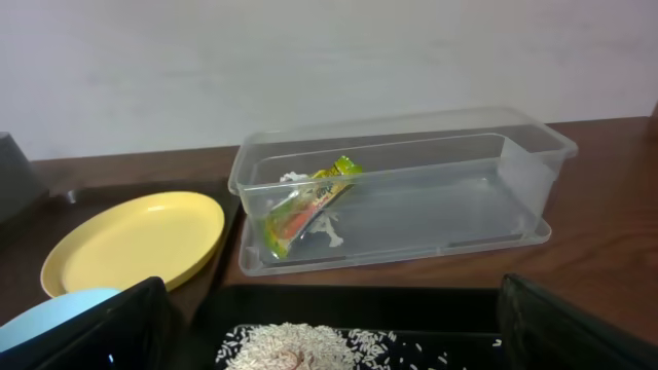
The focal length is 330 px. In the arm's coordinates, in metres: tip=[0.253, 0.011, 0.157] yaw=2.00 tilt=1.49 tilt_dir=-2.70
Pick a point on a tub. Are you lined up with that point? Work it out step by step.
Tub: at (514, 163)
Spot straight below the gripper: below the image
Error right in the image ≈ 0.200 m
Error up in the image ≈ 0.274 m
Image right, in the arm's axes = (cos(yaw), sin(yaw)) = (cos(2.00), sin(2.00)) = (-0.416, 0.909)
Image up, in the arm's axes = (-sin(yaw), cos(yaw)) = (-0.909, -0.416)
Move = error right · image right + error up · image up = 0.200 · (-0.416, 0.909) + 0.274 · (-0.909, -0.416) = (-0.332, 0.068) m
Target = tip + move = (0.253, 0.011) + (-0.332, 0.068) = (-0.079, 0.079) m
Distance to move = √((-0.332)² + 0.068²) = 0.339 m
Lined up (within 0.02 m)? 0.339 ≥ 0.02, so no
